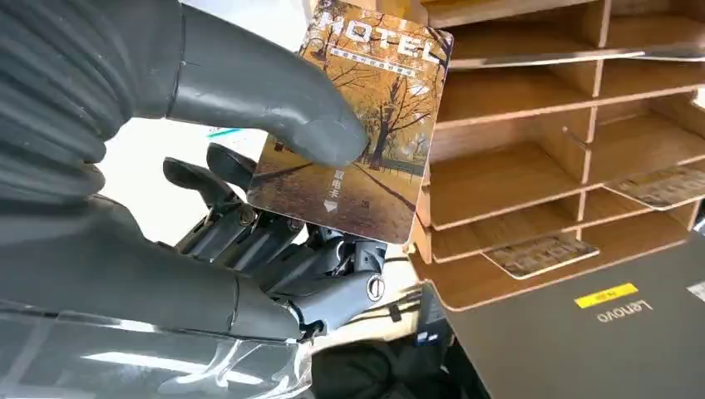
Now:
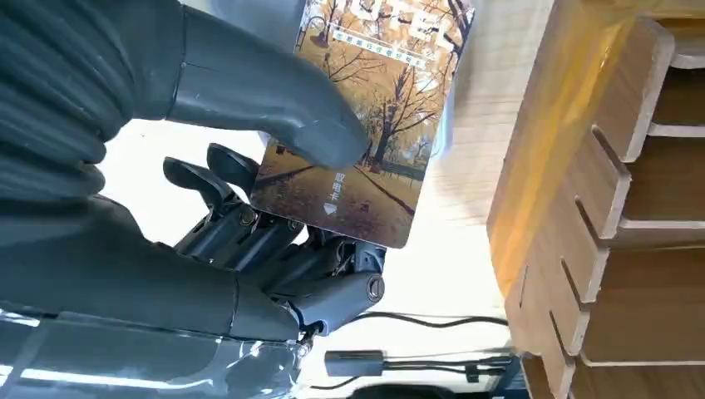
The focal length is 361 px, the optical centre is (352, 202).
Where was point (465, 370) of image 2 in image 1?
[389, 312]
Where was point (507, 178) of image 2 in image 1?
hidden
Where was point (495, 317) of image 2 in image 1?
[405, 257]
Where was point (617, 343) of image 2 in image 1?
[454, 212]
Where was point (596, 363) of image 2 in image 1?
[443, 226]
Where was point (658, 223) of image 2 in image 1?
[452, 123]
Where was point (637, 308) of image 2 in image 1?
[465, 191]
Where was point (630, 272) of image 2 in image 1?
[461, 172]
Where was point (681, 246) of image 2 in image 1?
[490, 151]
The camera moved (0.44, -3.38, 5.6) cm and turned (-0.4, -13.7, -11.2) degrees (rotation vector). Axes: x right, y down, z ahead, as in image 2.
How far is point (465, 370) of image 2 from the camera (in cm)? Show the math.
In image 1: (389, 312)
Lens distortion: small
Without the rotation = (389, 312) rotated by (0.4, 13.7, 11.2) degrees = (456, 328)
Parallax in y = 328 - 370 = -42 px
Pixels from centre = 328 - 202 = 126 px
Depth = (focal length * move down - pixels from centre * move ahead) / parallax = (361 * (-3.38) - 126 * 5.6) / (-42) = (-1220.18 - 705.6) / (-42) = -1925.78 / (-42) = 45.9 cm
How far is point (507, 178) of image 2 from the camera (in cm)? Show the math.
In image 1: hidden, so can't triangulate
Depth by eye: about 21.3 cm
